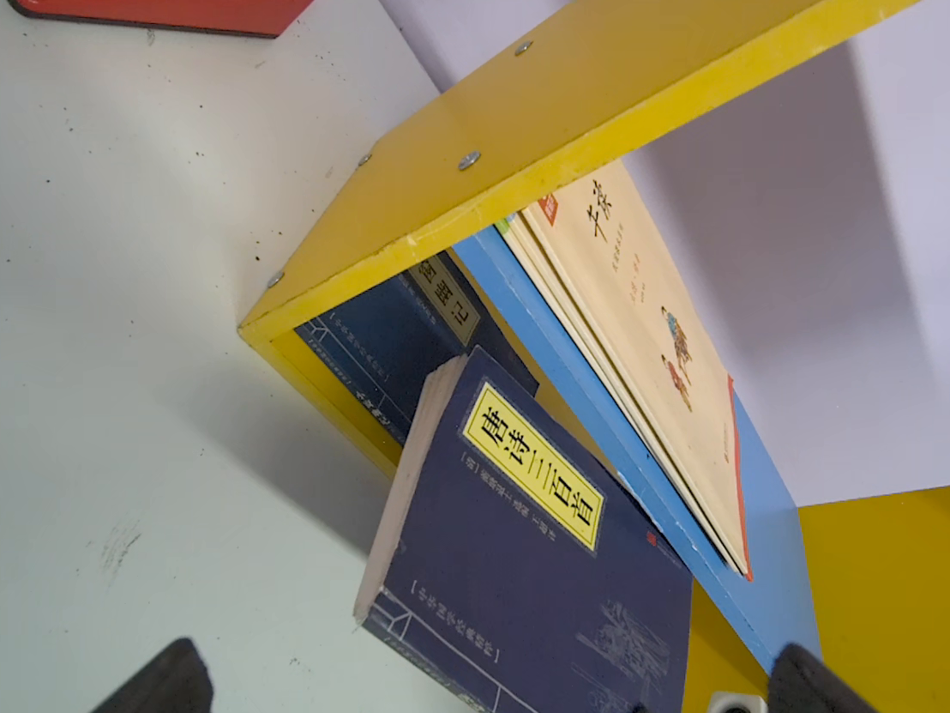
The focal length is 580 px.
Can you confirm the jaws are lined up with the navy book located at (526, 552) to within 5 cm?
No.

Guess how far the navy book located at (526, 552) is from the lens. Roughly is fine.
25 cm.

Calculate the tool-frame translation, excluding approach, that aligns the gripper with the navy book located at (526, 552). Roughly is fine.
Right by 2 cm, down by 10 cm.

